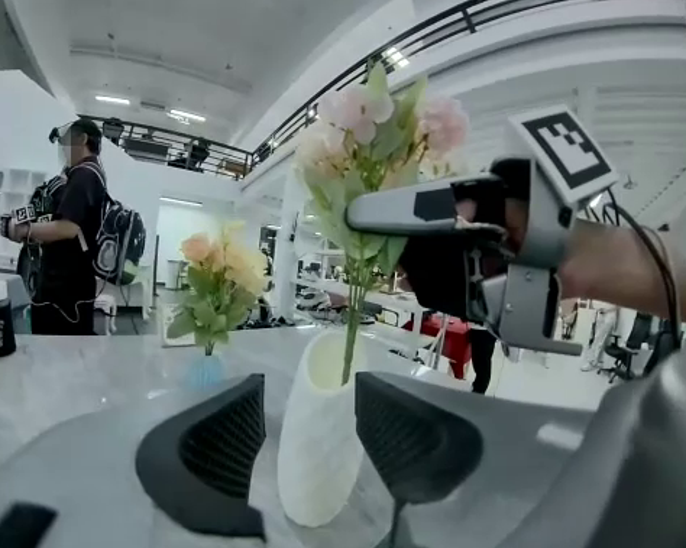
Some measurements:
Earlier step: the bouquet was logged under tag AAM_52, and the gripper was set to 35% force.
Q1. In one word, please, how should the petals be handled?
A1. Gently

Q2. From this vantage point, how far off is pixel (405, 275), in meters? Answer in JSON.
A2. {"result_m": 0.19}

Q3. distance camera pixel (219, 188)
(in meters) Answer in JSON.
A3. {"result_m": 4.36}

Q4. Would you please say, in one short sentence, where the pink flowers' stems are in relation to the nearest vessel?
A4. The stems of the pink flowers are in the mouth of the white vase.

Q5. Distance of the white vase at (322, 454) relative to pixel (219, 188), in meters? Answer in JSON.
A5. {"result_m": 5.51}

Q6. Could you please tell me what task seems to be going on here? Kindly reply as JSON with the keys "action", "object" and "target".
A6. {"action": "arranging", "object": "artificial-looking flowers", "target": "vase"}

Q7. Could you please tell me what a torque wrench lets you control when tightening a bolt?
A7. The amount of torque applied

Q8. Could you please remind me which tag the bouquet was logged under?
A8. Tag AAM_52

